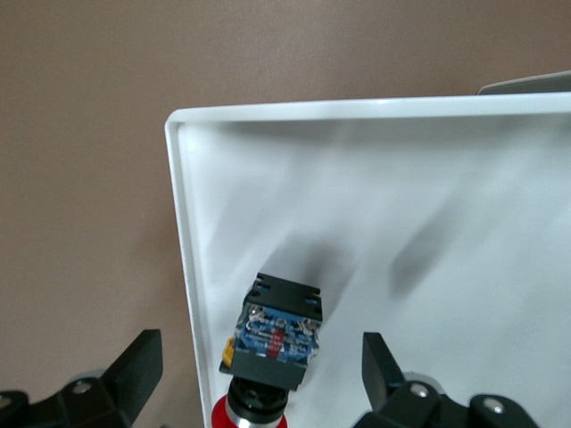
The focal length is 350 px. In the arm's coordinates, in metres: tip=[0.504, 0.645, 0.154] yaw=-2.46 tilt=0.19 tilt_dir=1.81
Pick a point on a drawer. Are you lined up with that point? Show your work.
Drawer: at (357, 109)
Spot straight below the gripper: (265, 340)
Error right in the image ≈ 0.035 m
Error up in the image ≈ 0.105 m
Image right, in the arm's axes = (cos(yaw), sin(yaw)) = (cos(-2.46), sin(-2.46)) = (-0.777, -0.630)
Image up, in the arm's axes = (-sin(yaw), cos(yaw)) = (0.630, -0.777)
Move = error right × image right + error up × image up = 0.035 × (-0.777, -0.630) + 0.105 × (0.630, -0.777) = (0.039, -0.104) m
Goal = tip + move = (0.504, 0.645) + (0.039, -0.104) = (0.543, 0.541) m
Distance to move = √(0.039² + (-0.104)²) = 0.111 m
Lined up (within 0.02 m)? 0.111 ≥ 0.02, so no
